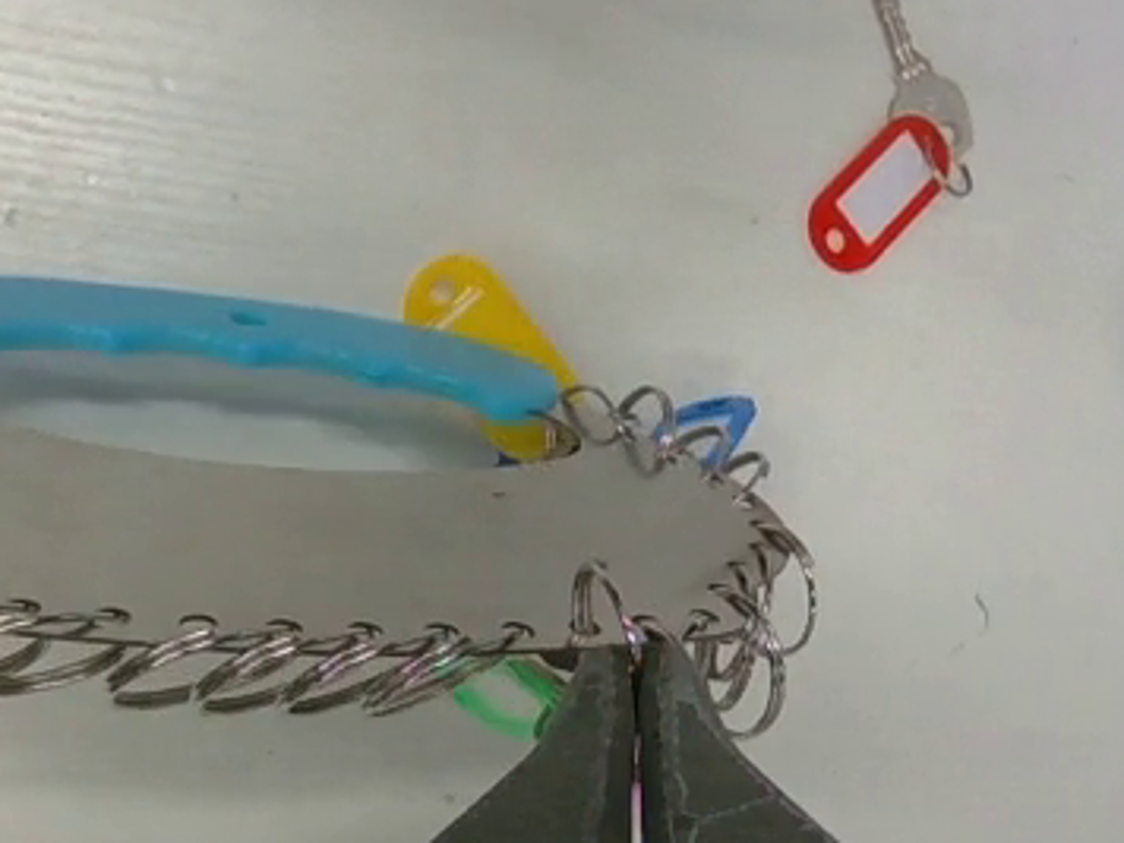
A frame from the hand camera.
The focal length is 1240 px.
required jaw opening for the red-tagged key: 2.2 centimetres.
estimated depth of the yellow tag: 26.0 centimetres.
the red-tagged key z-depth: 30.9 centimetres.
